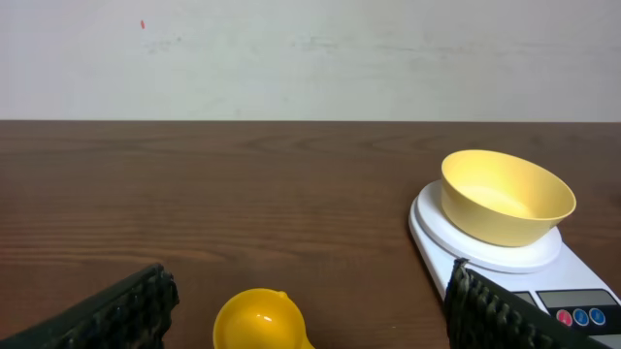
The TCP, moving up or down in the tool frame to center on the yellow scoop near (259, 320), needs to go 5.3 inches down.
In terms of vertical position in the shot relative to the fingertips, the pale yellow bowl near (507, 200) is further up.
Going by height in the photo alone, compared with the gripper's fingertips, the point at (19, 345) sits lower.
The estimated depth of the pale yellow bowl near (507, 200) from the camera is 13.4 inches.
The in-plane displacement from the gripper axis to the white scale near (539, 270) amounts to 8.2 inches right and 5.2 inches down.
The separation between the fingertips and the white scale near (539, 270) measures 11.3 inches.
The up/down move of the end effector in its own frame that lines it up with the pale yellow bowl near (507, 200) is 4.0 inches down.
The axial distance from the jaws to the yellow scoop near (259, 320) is 3.8 inches.
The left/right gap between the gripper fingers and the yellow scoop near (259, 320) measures 1.6 inches left.
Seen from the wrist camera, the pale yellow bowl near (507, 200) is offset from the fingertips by 8.4 inches right.
